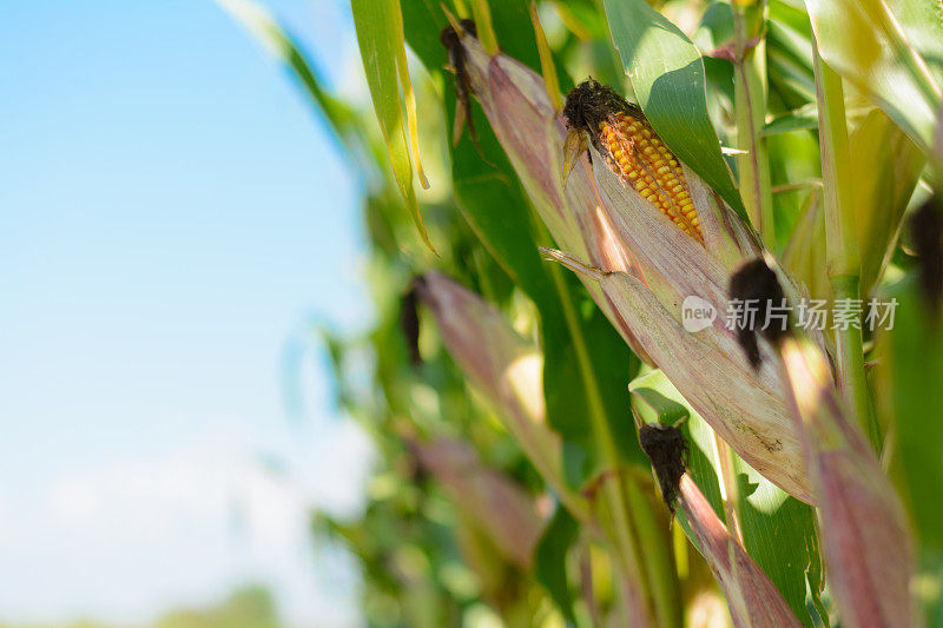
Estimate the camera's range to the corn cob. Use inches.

Around 17.2 in

